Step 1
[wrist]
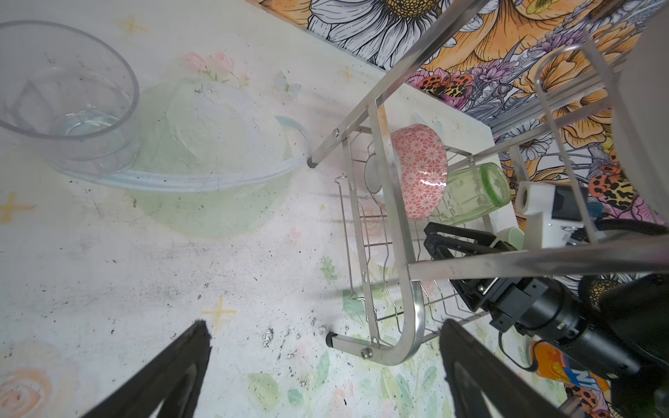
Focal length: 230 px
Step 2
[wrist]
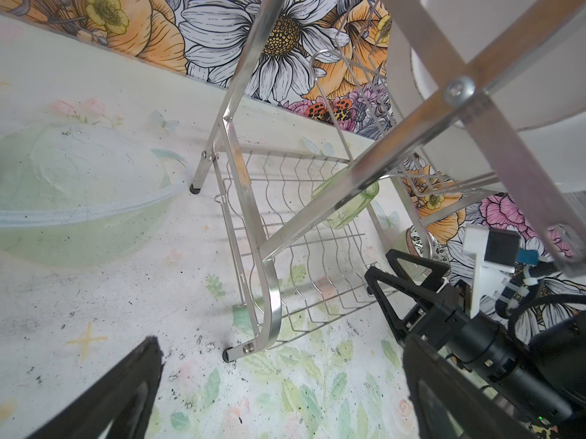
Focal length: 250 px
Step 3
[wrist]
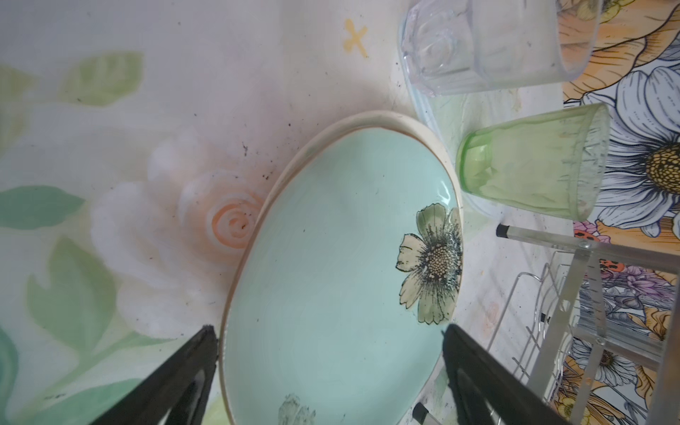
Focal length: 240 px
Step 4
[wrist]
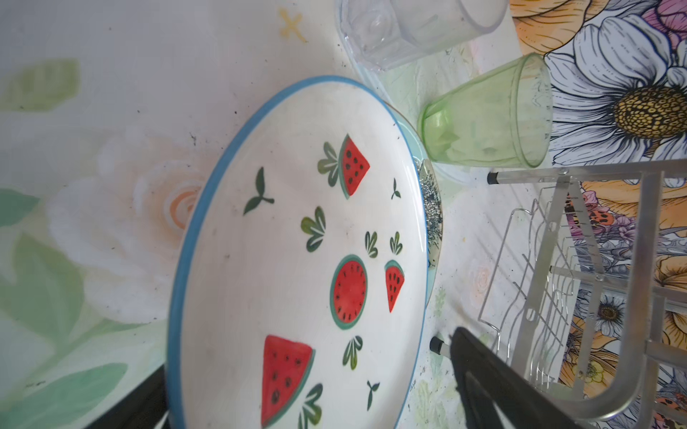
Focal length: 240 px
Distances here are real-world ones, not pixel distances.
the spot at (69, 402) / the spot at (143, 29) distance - 177 millimeters.
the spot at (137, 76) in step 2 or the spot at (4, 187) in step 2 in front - The spot at (4, 187) in step 2.
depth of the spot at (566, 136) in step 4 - 484 millimeters.
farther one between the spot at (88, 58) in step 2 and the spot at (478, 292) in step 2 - The spot at (88, 58) in step 2.
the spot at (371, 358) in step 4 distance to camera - 166 millimeters.
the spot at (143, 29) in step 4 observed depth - 124 millimeters.
